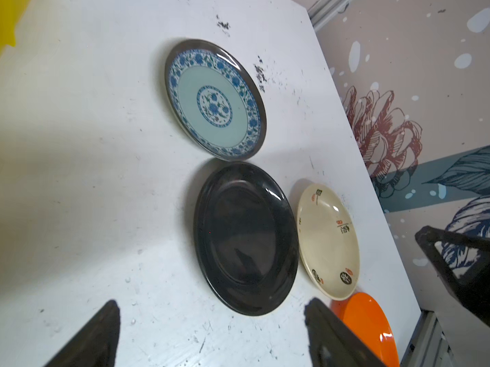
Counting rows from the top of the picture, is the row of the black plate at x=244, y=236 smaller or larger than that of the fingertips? Smaller.
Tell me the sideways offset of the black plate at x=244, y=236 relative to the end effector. 3.7 cm right.
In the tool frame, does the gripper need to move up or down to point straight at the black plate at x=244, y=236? Down.
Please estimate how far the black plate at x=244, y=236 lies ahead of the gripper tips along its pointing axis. 14.1 cm.
